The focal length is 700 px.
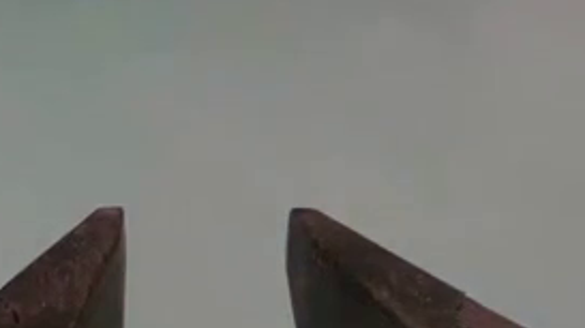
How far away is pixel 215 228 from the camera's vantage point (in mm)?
276

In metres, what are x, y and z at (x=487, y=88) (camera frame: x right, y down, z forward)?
(0.086, -0.035, 0.340)

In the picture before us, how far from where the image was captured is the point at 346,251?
0.09m

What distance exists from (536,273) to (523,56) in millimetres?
108

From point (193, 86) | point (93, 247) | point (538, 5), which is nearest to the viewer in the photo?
point (93, 247)

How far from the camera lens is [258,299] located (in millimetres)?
268

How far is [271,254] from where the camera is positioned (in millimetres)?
278

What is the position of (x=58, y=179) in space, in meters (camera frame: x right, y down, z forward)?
(-0.094, 0.007, 0.269)

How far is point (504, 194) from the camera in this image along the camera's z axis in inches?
12.43

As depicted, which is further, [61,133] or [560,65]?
[560,65]

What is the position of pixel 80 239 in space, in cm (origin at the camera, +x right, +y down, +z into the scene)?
(-2.9, 1.0, 9.1)

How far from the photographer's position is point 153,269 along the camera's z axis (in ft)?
0.86

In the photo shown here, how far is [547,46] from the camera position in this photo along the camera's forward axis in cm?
36.0

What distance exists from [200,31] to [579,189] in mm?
176

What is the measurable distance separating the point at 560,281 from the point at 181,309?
151mm

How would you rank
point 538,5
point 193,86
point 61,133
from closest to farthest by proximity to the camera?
point 61,133, point 193,86, point 538,5

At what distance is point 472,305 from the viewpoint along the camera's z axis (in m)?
0.08

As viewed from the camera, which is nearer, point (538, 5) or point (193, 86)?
point (193, 86)

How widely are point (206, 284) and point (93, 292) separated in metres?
0.19

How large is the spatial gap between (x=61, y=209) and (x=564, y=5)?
268mm

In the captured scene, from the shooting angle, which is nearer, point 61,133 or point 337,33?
point 61,133

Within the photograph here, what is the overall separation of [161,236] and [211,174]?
3.4 centimetres

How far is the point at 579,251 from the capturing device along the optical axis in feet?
1.02
